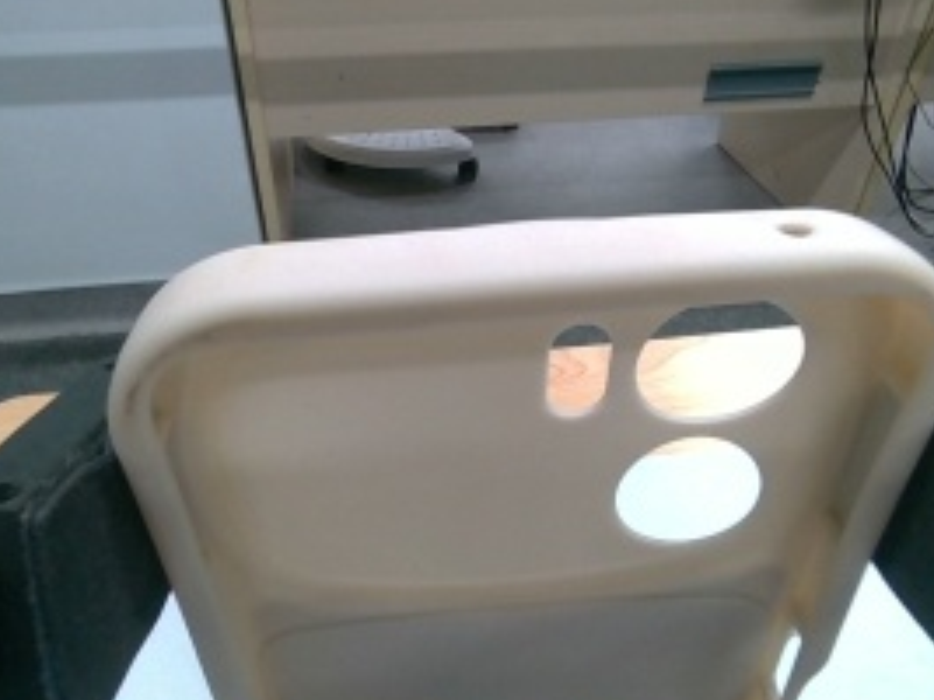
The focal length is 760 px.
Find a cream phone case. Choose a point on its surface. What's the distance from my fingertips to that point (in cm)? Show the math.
Where the fingertips would meet: at (503, 381), depth ≈ 11.4 cm
Cream phone case: at (449, 505), depth ≈ 8.3 cm
Forward = object depth - fingertip depth = 8.3 - 11.4 = -3.1 cm
Right of the fingertips ≈ -0.8 cm
Down from the fingertips ≈ 1.2 cm
Distance = √(forward² + right² + down²) = √((-3.1)² + (-0.8)² + 1.2²) = 3.4 cm
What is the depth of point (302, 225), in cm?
173.3
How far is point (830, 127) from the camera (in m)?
1.591
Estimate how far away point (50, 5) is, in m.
1.103
